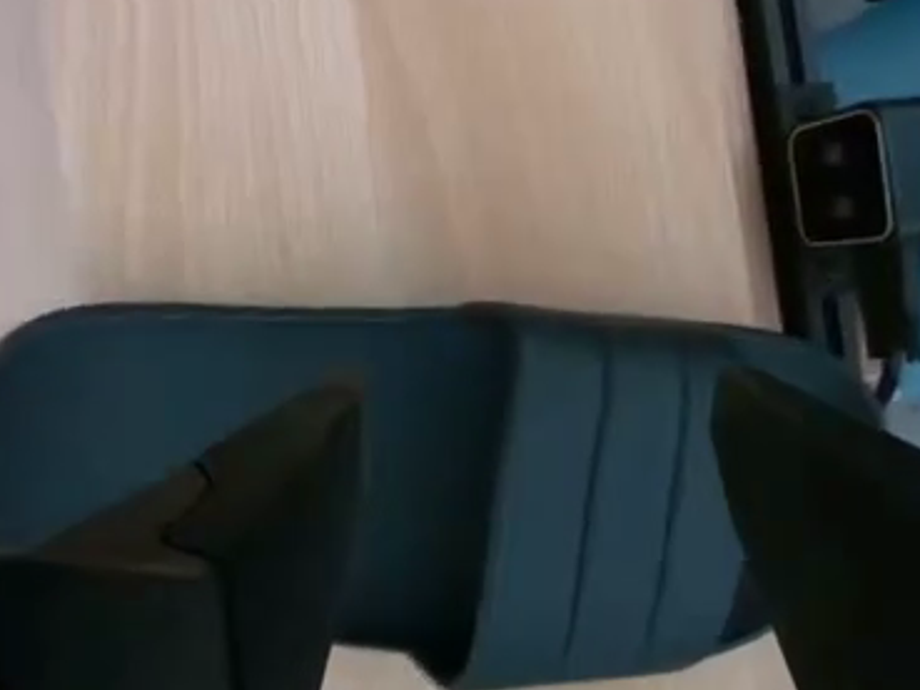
depth of the black slide at (x=469, y=464) (cm)	19
Tool tip up/down in camera frame to the black slide at (x=469, y=464)	down
